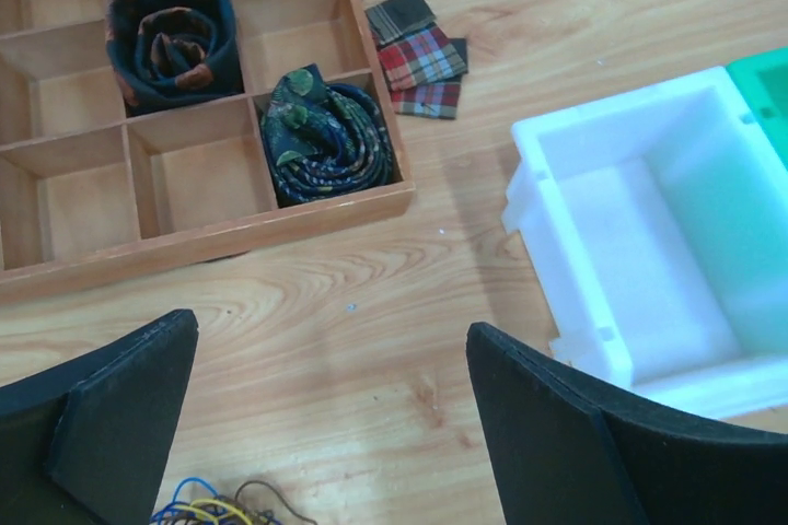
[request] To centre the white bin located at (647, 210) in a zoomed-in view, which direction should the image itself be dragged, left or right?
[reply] Left
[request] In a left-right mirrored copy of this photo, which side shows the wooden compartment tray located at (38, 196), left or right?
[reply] Right
